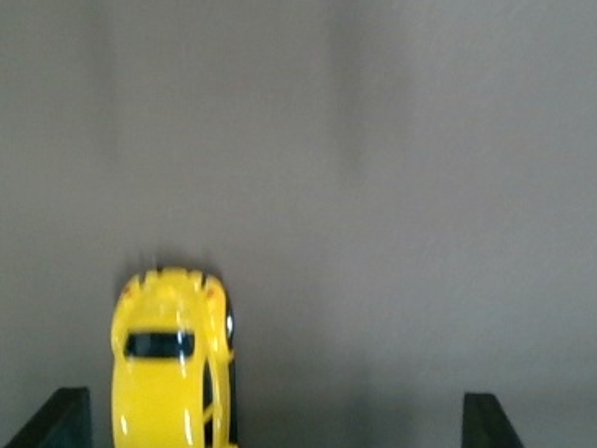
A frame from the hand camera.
Operator: distance camera the surface at (x=440, y=141)
(in metres)
Robot: 0.246 meters
Operator: The surface at (x=576, y=175) closer than 0.1 meters to the lens?
Robot: no
Operator: If I'm looking through this camera, how far away is the surface at (x=157, y=154), in metres?
Robot: 0.255 meters
